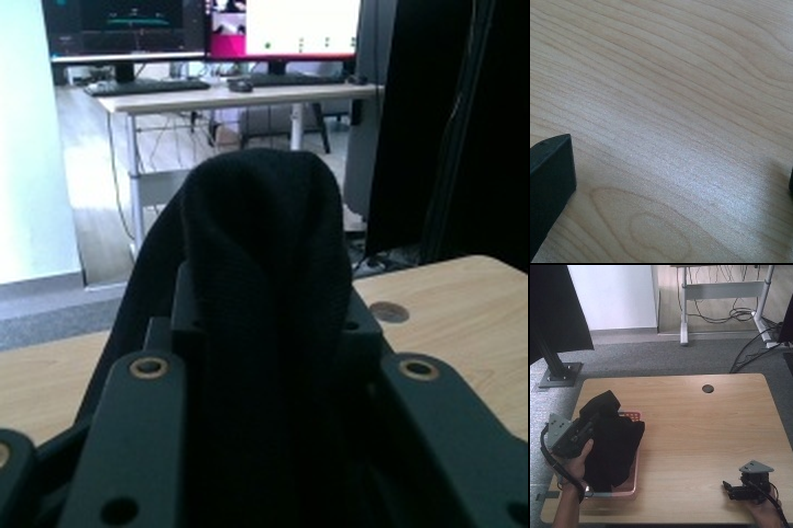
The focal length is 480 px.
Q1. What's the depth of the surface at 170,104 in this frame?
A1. approximately 154 centimeters

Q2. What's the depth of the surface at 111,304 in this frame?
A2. approximately 181 centimeters

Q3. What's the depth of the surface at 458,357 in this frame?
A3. approximately 55 centimeters

